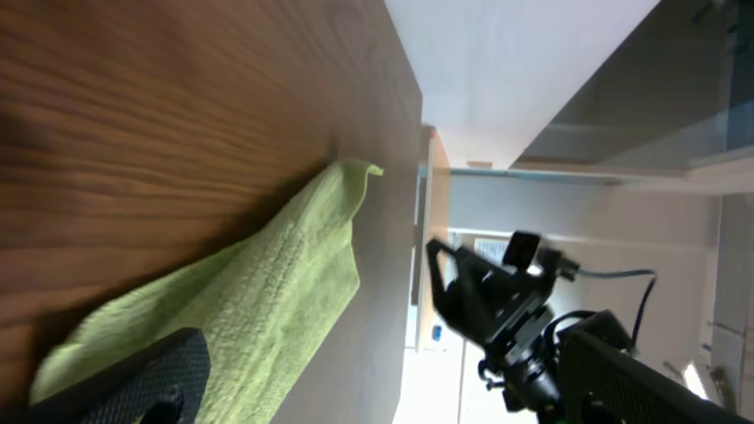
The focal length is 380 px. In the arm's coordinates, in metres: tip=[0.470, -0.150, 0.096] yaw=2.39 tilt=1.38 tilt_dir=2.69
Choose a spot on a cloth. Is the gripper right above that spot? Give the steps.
Cloth: pixel (265, 293)
Going straight down, the gripper lands at: (36, 308)
Offset right in the picture: about 0.088 m
Offset up in the picture: about -0.026 m, after correcting for the viewing angle (in raw pixels, the point is above the landing spot)
Picture right, in the arm's axes = (cos(yaw), sin(yaw)) = (cos(2.39), sin(2.39)) = (-0.731, 0.683)
Picture up, in the arm's axes = (-sin(yaw), cos(yaw)) = (-0.683, -0.731)
Move = offset right * picture right + offset up * picture up = 0.088 * (-0.731, 0.683) + (-0.026) * (-0.683, -0.731) = (-0.047, 0.079) m
Target = tip + move = (0.470, -0.150) + (-0.047, 0.079) = (0.423, -0.071) m
Length of the move = sqrt((-0.047)^2 + 0.079^2) = 0.092 m
Lined up (within 0.02 m)? 0.092 >= 0.02, so no
